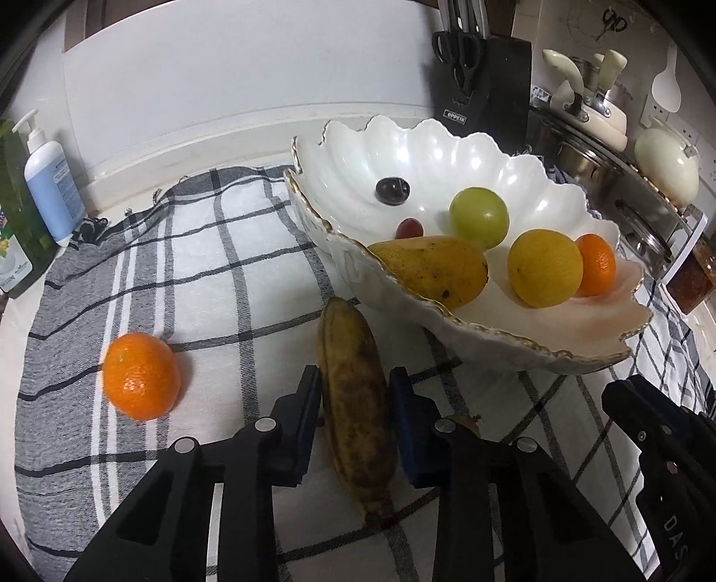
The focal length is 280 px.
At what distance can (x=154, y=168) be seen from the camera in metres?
0.246

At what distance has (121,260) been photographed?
18.0 centimetres

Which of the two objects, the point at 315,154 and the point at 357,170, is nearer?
the point at 315,154

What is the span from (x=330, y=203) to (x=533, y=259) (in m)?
0.143

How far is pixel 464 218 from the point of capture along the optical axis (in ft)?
0.599

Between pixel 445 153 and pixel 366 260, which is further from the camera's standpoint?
pixel 445 153

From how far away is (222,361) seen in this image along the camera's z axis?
0.138 meters

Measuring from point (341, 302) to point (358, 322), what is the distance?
1.2cm

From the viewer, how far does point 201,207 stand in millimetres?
229

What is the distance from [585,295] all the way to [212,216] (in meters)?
0.325

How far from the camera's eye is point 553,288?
0.466 ft

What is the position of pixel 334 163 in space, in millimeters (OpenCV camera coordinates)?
(-17, -114, 204)

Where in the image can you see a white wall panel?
(233, 67)

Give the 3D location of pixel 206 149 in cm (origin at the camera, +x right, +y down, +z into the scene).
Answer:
(-18.5, -19.2, 26.8)

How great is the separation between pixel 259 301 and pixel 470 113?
0.353 metres

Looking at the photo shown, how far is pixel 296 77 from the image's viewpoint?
0.257m

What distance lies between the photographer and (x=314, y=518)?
9.4 cm

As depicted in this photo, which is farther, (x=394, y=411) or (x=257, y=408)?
(x=257, y=408)
